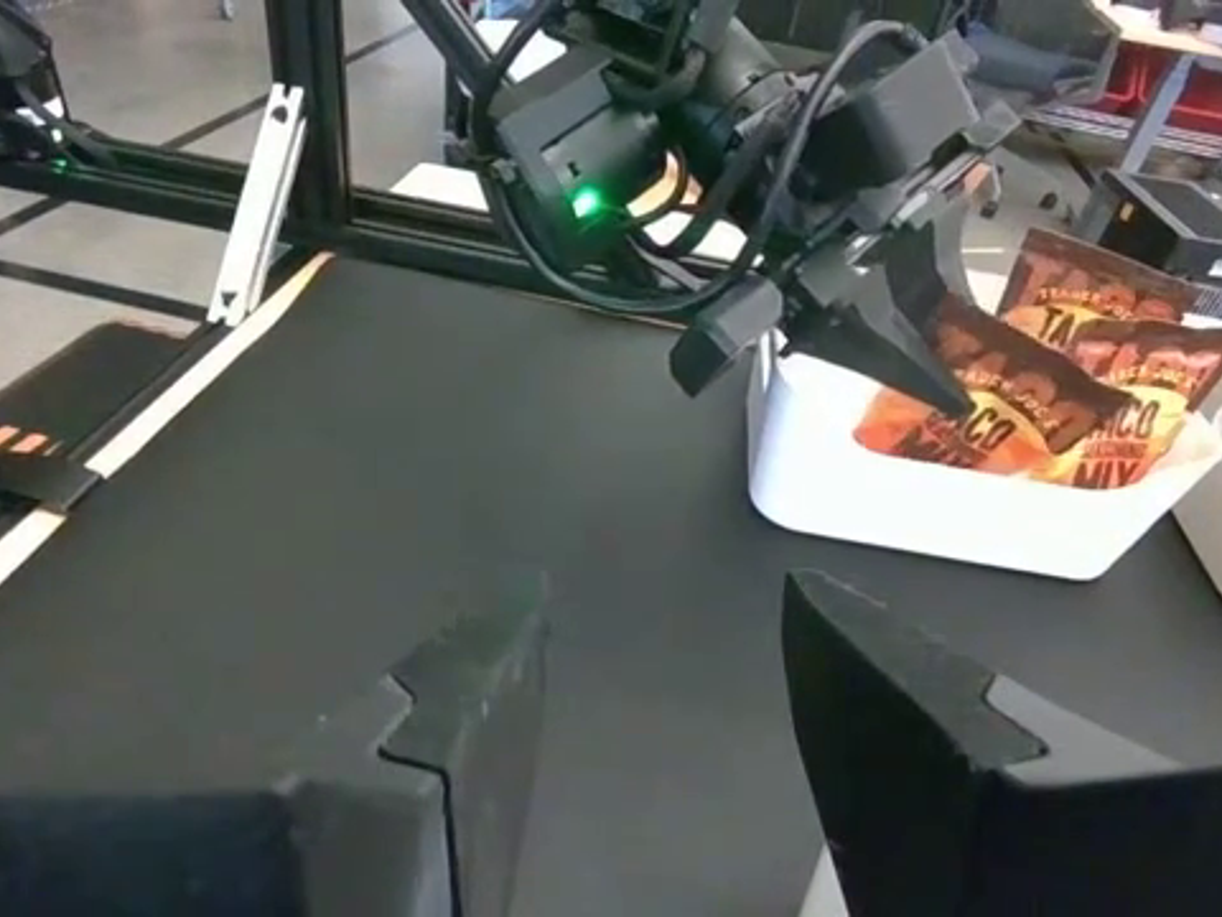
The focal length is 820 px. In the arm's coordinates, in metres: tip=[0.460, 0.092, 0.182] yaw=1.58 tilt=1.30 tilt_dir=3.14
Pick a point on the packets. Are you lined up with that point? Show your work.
Packets: pixel (1065, 370)
Going straight down, the gripper lands: below the picture
Offset right in the picture ≈ 0.196 m
Offset up in the picture ≈ 0.223 m
Picture right, in the arm's axes = (cos(yaw), sin(yaw)) = (cos(1.58), sin(1.58)) = (-0.009, 1.000)
Picture up, in the arm's axes = (-sin(yaw), cos(yaw)) = (-1.000, -0.009)
Move = offset right × picture right + offset up × picture up = 0.196 × (-0.009, 1.000) + 0.223 × (-1.000, -0.009) = (-0.225, 0.194) m
Goal = tip + move = (0.460, 0.092) + (-0.225, 0.194) = (0.235, 0.286) m
Distance to move = √((-0.225)² + 0.194²) = 0.297 m
Lined up (within 0.02 m)? 0.297 ≥ 0.02, so no
